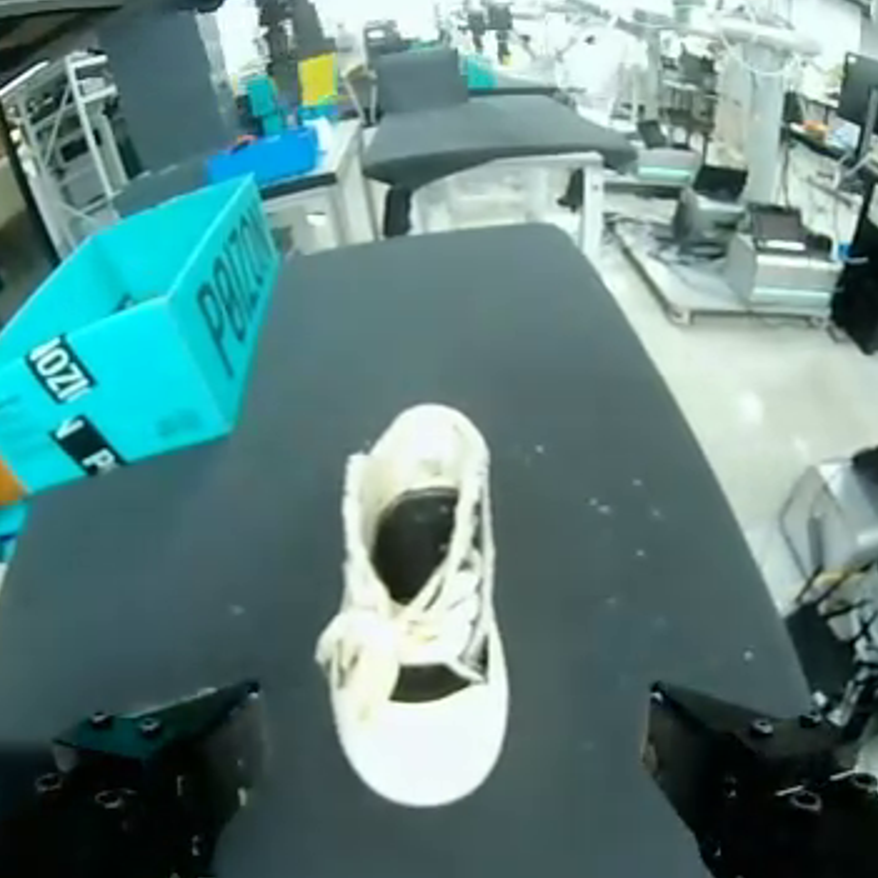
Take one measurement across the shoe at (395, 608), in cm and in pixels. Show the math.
True size ≈ 7.8 cm
Edge pixels: (337, 613), (492, 600)
Apparent size = √((492 - 337)² + (613 - 600)²) = 156 px
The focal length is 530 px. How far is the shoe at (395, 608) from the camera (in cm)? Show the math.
Distance from the camera = focal length · true size / apparent size = 530 · 7.8 / 156 = 26.5 cm
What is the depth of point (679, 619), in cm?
31.7
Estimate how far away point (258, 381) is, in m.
0.516
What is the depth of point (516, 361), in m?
0.490
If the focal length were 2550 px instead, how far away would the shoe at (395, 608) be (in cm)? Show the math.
Distance from the camera = focal length · true size / apparent size = 2550 · 7.8 / 156 = 127.5 cm
